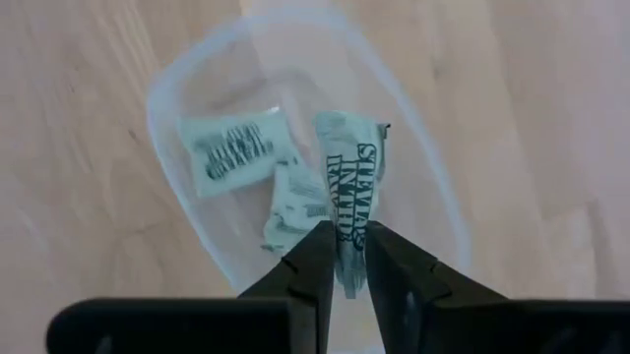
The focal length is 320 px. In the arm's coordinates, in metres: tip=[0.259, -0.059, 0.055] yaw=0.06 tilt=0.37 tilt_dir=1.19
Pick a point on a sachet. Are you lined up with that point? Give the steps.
Sachet: at (346, 241)
Where the gripper would land: (347, 232)
Gap right in the picture ≈ -0.002 m
Gap up in the picture ≈ -0.001 m
Picture right, in the arm's axes = (cos(yaw), sin(yaw)) = (cos(0.06), sin(0.06)) = (0.998, 0.060)
Picture up, in the arm's axes = (-sin(yaw), cos(yaw)) = (-0.060, 0.998)
Move = gap right × picture right + gap up × picture up = -0.002 × (0.998, 0.060) + (-0.001) × (-0.060, 0.998) = (-0.002, -0.001) m
Target = tip + move = (0.259, -0.059) + (-0.002, -0.001) = (0.257, -0.060) m
Length of the move = √((-0.002)² + (-0.001)²) = 0.002 m
Lined up (within 0.02 m)? 0.002 < 0.02, so yes
